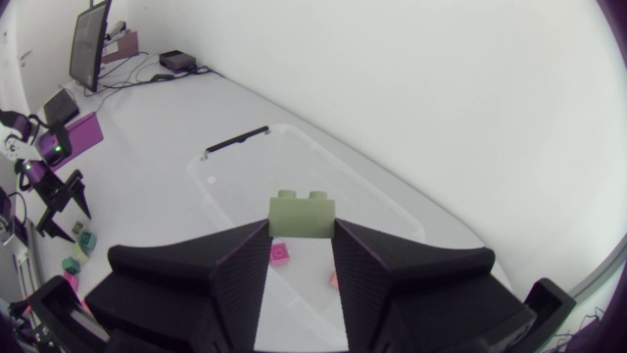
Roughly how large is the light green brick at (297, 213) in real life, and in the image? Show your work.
Physical size ≈ 3.1 cm
Opposite edges: (268, 212), (335, 216)
Size in pixels = √((335 - 268)² + (216 - 212)²) = 67 px
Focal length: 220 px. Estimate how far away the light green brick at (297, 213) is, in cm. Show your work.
Depth = focal length × physical size / size in pixels = 220 × 3.1 / 67 = 10.2 cm
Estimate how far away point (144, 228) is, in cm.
33.9
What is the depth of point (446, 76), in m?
0.41
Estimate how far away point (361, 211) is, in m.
0.31
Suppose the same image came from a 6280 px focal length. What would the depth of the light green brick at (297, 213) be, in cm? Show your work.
Depth = focal length × physical size / size in pixels = 6280 × 3.1 / 67 = 290.6 cm
